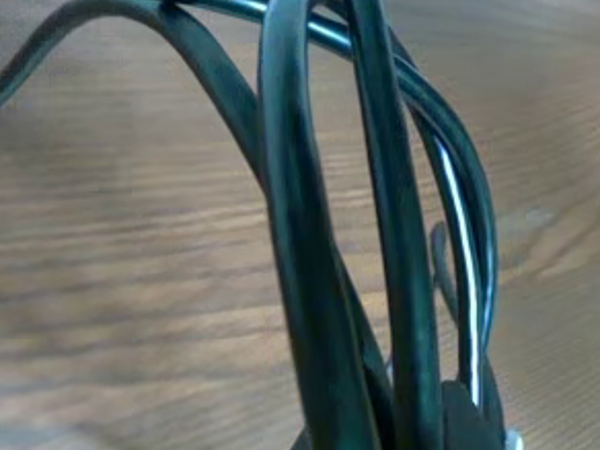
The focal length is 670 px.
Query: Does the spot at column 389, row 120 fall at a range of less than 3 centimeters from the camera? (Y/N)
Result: N
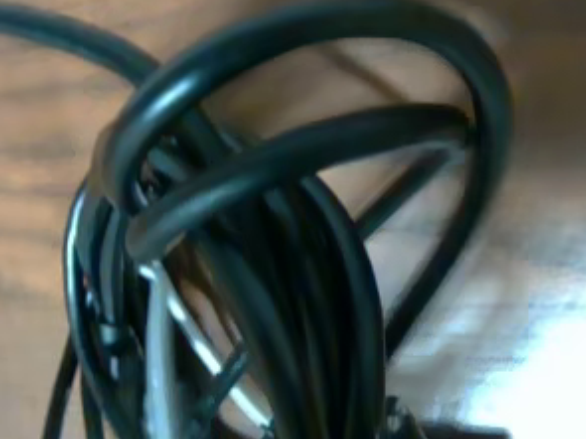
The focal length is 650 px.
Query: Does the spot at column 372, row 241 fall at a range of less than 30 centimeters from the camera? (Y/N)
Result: Y
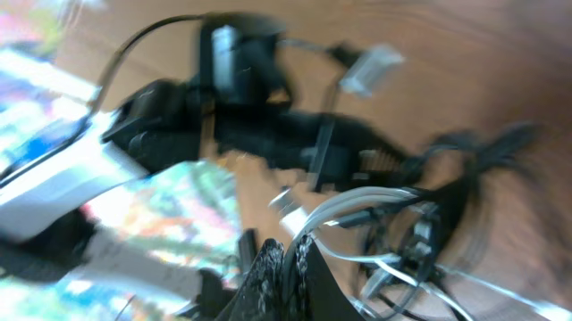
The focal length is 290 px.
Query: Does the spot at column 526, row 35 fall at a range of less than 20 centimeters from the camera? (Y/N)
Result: N
